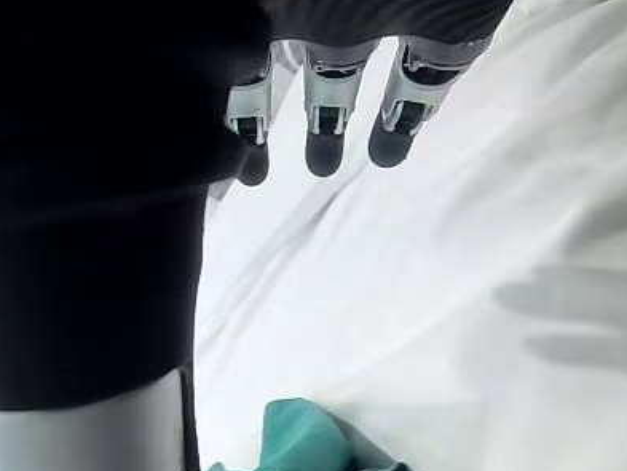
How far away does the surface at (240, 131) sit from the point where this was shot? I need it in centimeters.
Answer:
I'd estimate 16cm.
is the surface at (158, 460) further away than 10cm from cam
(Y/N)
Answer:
N
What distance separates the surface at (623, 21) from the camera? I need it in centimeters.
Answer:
That's 27cm.
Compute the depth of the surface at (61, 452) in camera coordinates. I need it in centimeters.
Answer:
Around 6cm.
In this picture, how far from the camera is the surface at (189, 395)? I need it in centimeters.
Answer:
Approximately 7cm.
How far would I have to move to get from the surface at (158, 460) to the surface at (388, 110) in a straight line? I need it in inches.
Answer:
Approximately 5in.
